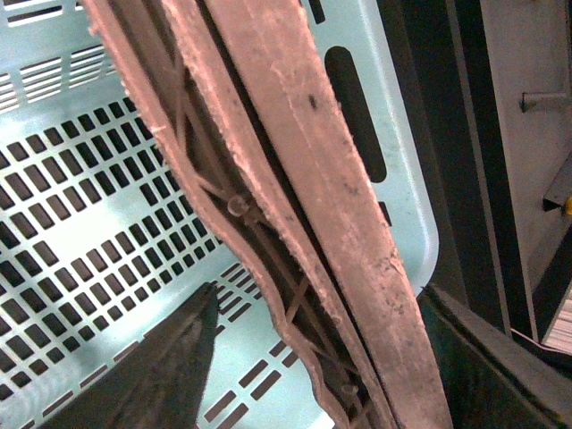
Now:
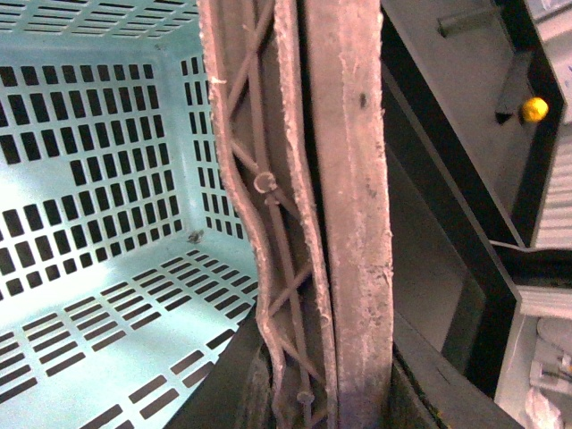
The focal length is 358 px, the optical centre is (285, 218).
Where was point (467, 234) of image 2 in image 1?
[493, 315]
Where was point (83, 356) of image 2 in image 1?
hidden
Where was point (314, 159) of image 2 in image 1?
moved
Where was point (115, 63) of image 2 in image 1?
hidden
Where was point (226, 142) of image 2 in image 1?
moved
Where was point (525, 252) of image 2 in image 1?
[538, 347]
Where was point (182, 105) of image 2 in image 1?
hidden
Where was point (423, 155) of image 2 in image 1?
[481, 228]
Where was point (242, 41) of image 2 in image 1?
moved
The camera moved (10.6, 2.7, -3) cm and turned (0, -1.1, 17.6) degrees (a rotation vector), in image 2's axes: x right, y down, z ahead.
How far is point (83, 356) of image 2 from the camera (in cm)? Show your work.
In image 1: hidden, so can't triangulate
Depth by eye ≈ 26.1 cm
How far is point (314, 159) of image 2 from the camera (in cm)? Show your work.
In image 1: it moved, so can't triangulate
Depth by eye ≈ 7.2 cm
